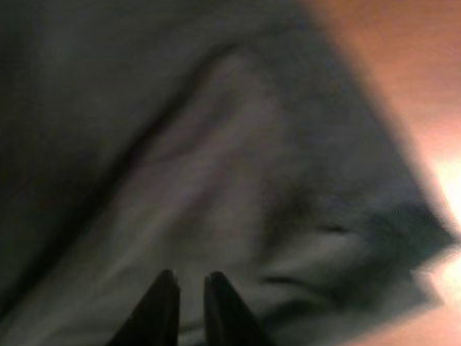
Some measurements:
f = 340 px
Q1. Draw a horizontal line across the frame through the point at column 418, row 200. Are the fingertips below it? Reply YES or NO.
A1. YES

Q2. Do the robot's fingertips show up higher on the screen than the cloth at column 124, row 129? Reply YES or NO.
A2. NO

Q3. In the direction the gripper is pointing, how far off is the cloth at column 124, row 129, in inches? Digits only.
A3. 5.1

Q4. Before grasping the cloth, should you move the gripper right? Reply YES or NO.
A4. NO

